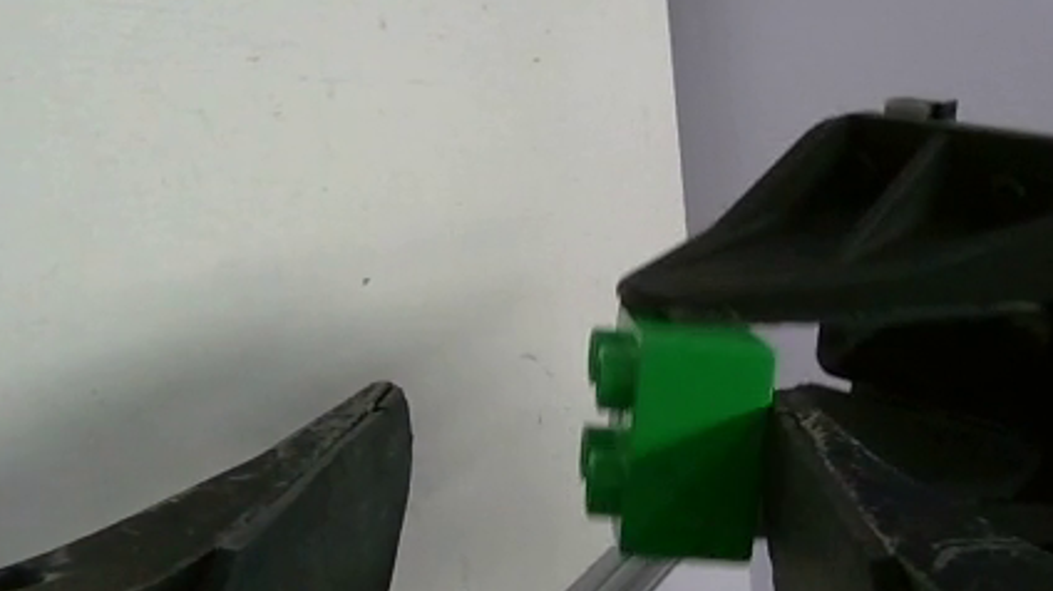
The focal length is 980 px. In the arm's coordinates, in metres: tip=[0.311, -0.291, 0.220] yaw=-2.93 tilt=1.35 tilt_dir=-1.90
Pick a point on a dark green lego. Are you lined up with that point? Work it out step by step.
Dark green lego: at (671, 468)
Spot straight below the gripper: (582, 407)
Error right in the picture ≈ -0.005 m, ignoring height (the point only appears right of the landing spot because of the viewpoint)
Error up in the picture ≈ -0.008 m
Picture right, in the arm's axes = (cos(yaw), sin(yaw)) = (cos(-2.93), sin(-2.93)) = (-0.978, -0.210)
Picture up, in the arm's axes = (-sin(yaw), cos(yaw)) = (0.210, -0.978)
Move = error right × picture right + error up × picture up = -0.005 × (-0.978, -0.210) + (-0.008) × (0.210, -0.978) = (0.003, 0.009) m
New position = tip + move = (0.311, -0.291) + (0.003, 0.009) = (0.314, -0.282) m
Length of the move = √(0.003² + 0.009²) = 0.009 m
Lined up (within 0.02 m)? 0.009 < 0.02, so yes
